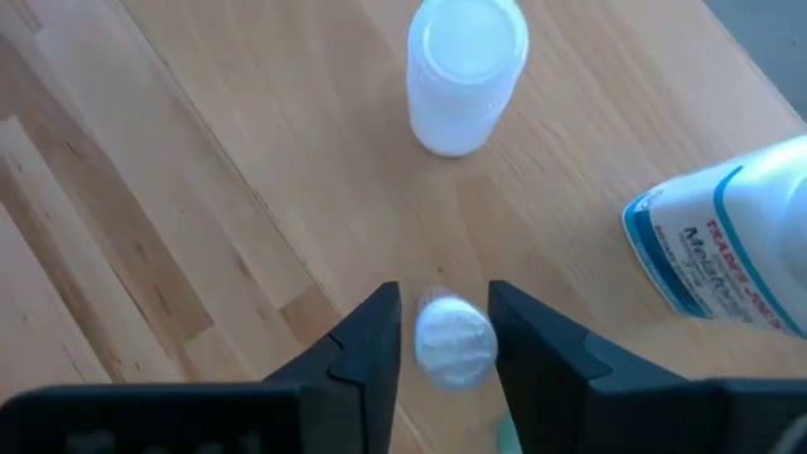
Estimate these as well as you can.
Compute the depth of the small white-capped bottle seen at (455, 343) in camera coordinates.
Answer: 8.6 cm
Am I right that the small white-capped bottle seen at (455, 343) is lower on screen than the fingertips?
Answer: yes
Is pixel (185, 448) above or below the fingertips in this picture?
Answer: below
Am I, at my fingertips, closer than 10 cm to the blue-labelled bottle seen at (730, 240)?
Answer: yes
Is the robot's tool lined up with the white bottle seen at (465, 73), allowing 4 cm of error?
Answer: no
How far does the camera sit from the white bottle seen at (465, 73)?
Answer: 10.5 cm
